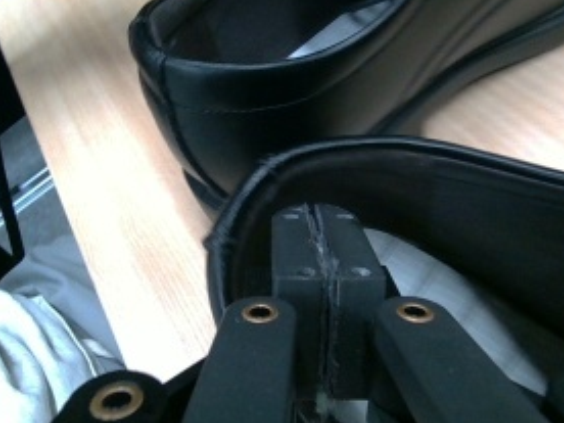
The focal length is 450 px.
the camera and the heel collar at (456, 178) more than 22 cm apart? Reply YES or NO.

NO

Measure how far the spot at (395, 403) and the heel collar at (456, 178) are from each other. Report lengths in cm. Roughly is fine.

6 cm

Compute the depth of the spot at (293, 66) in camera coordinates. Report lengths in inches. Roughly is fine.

5 in

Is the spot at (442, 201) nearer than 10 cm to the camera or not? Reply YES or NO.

NO

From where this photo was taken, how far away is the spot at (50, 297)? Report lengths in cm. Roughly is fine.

29 cm

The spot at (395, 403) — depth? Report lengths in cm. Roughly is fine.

7 cm

